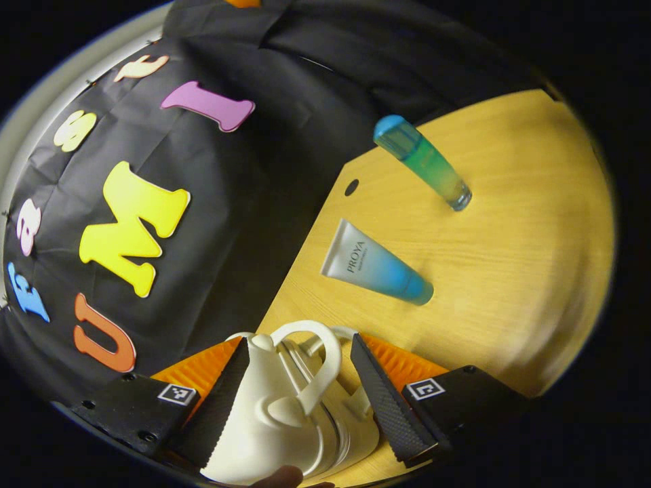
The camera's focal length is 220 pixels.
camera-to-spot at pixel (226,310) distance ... 0.553 metres.
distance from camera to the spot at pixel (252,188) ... 0.573 metres.
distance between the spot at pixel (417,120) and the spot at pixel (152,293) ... 1.095 metres.
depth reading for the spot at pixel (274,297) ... 0.606 metres.
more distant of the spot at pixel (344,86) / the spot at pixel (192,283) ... The spot at pixel (344,86).
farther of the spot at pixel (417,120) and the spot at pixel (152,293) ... The spot at pixel (417,120).
